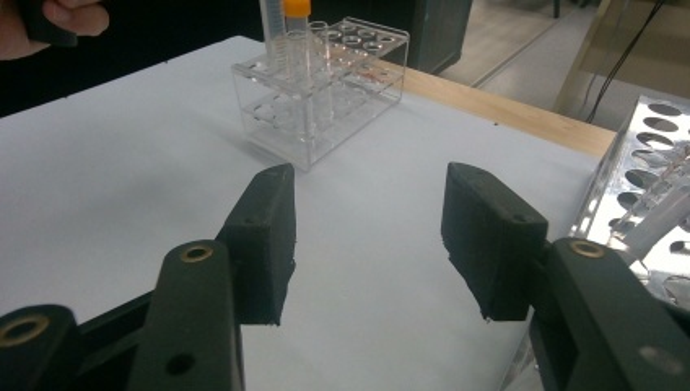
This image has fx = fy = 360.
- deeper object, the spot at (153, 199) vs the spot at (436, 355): the spot at (153, 199)
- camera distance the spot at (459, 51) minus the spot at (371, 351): 1.73 metres
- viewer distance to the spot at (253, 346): 0.19 metres
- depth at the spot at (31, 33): 0.19 metres
